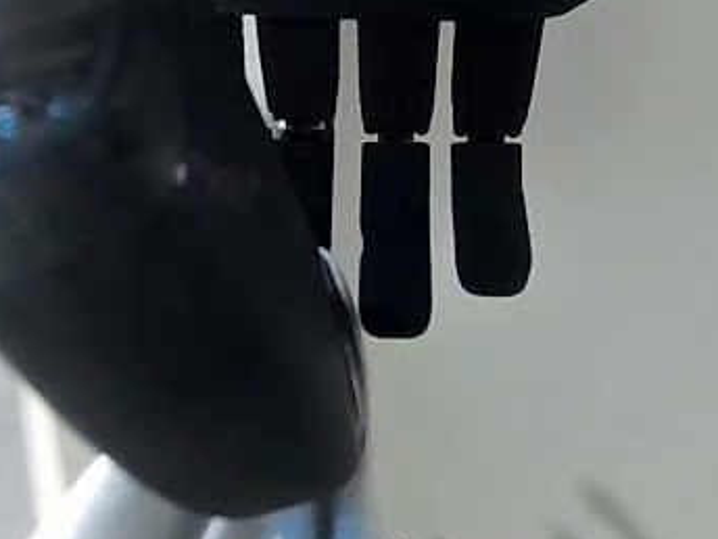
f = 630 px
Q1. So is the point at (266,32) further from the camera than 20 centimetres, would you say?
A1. No

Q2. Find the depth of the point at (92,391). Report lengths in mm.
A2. 72 millimetres from the camera.

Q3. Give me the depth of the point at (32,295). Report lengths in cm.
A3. The point at (32,295) sits about 6.4 centimetres away.

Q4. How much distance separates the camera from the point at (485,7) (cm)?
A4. It's 10.4 centimetres away.

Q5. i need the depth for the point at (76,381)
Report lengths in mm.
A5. Maybe 71 millimetres.

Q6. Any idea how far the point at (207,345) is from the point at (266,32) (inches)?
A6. That's roughly 3.1 inches.

